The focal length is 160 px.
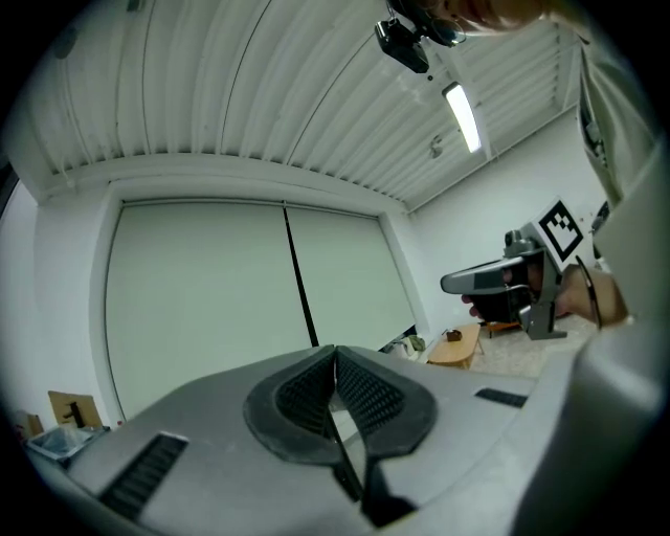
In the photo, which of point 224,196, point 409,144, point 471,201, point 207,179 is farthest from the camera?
point 471,201

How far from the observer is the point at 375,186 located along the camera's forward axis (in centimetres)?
252.5

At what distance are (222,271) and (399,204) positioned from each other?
3280mm

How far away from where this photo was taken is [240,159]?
4.339ft

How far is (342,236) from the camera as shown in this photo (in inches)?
84.85

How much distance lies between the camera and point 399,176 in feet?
7.808

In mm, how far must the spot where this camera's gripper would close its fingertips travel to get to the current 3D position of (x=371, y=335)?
1906

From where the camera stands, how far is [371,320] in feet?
6.181

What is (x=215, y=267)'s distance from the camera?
45.97 inches

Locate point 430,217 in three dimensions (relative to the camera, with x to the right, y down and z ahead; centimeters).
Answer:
(202.1, -106.6, 296.4)

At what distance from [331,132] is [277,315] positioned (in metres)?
1.945

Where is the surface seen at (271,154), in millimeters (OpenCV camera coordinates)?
(-690, -1237, 1443)

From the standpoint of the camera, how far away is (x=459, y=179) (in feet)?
7.764

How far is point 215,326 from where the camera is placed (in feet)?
3.346

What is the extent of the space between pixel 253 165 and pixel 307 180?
2.152 feet

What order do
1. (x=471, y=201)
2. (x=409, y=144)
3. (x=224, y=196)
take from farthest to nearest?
1. (x=471, y=201)
2. (x=409, y=144)
3. (x=224, y=196)

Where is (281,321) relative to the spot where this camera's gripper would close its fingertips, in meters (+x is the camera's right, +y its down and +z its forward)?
(-0.490, 0.433, 1.224)

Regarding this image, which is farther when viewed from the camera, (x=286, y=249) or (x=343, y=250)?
(x=343, y=250)

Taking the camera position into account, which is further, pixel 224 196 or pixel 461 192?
pixel 461 192

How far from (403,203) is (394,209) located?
581 mm

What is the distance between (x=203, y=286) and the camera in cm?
106.5

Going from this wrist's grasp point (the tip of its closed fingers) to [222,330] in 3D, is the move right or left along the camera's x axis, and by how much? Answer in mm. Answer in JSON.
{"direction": "left", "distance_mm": 889}

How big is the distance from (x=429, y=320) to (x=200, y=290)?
9.857ft

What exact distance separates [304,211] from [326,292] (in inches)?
41.58

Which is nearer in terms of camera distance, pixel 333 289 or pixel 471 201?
pixel 333 289

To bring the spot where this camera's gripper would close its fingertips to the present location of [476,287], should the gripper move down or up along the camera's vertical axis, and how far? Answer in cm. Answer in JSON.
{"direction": "up", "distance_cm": 3.1}

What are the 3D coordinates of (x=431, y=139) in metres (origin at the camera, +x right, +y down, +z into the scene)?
(1.379, -1.827, 1.678)
